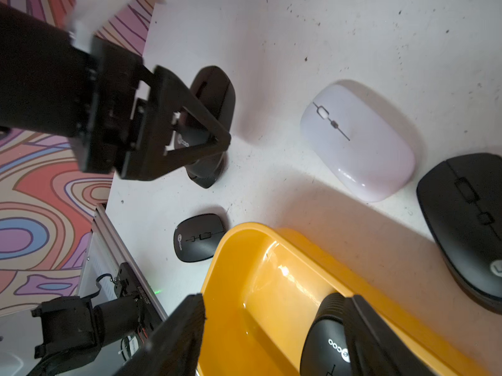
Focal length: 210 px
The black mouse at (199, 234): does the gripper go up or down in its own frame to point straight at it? It's down.
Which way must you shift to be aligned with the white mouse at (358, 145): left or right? Right.
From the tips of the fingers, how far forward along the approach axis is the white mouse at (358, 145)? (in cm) Around 11.8 cm forward.
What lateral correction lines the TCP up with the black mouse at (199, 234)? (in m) 0.109 m to the left.
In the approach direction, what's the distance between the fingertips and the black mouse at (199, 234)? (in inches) 6.4 in from the fingertips.
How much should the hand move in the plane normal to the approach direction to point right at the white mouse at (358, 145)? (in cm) You'd move 6.7 cm to the right and 3.6 cm up.
